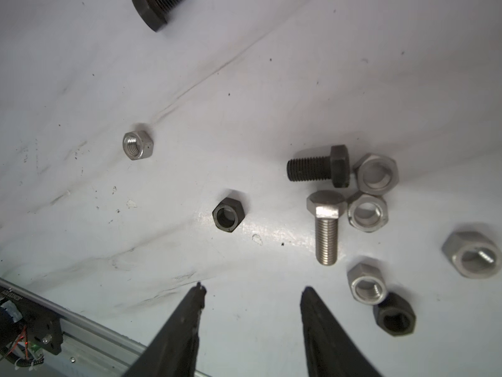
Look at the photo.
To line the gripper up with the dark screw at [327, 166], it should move five centimetres right and three centimetres up.
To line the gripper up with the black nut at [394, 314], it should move eleven centimetres right and six centimetres down.
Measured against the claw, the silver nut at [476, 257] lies right.
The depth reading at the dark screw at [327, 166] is fourteen centimetres.
